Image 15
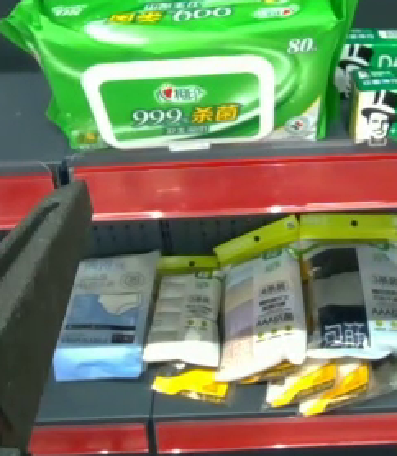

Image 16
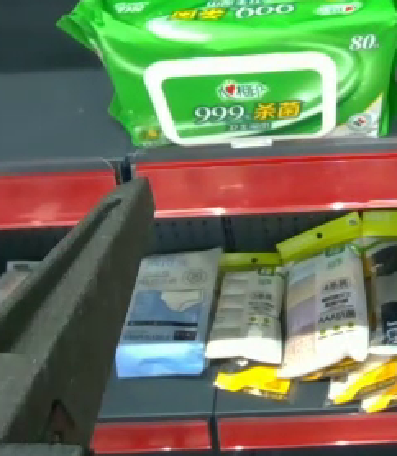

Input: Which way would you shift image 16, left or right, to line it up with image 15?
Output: Left.
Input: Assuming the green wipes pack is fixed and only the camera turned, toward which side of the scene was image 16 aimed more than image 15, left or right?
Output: Left.
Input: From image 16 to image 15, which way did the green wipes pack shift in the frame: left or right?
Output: Left.
